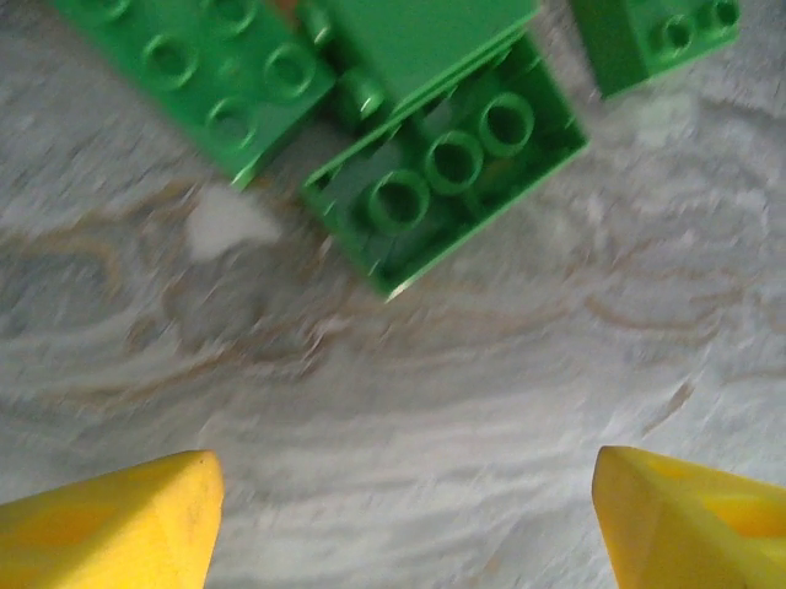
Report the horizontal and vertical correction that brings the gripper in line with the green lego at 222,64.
left 3.8cm / up 7.2cm
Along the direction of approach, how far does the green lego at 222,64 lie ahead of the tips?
3.9cm
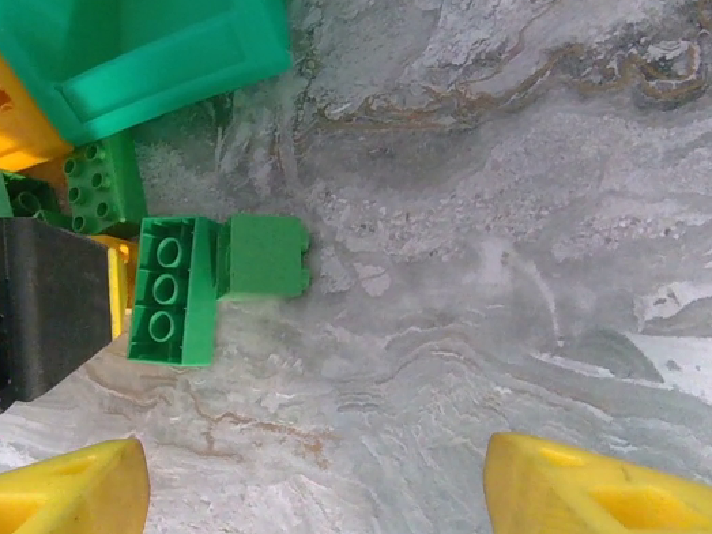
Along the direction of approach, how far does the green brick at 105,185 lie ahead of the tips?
17.9cm
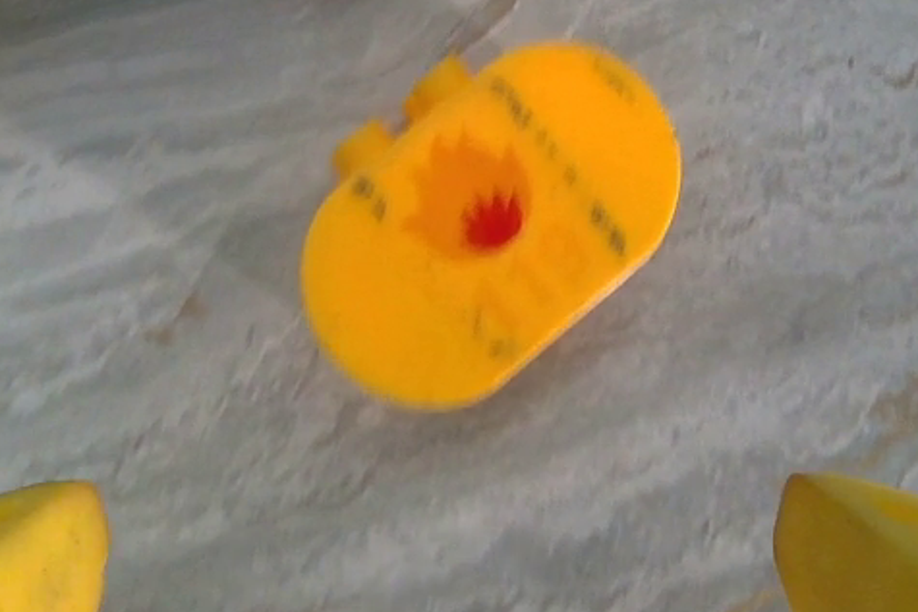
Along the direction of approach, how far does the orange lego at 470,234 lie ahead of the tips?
3.3cm
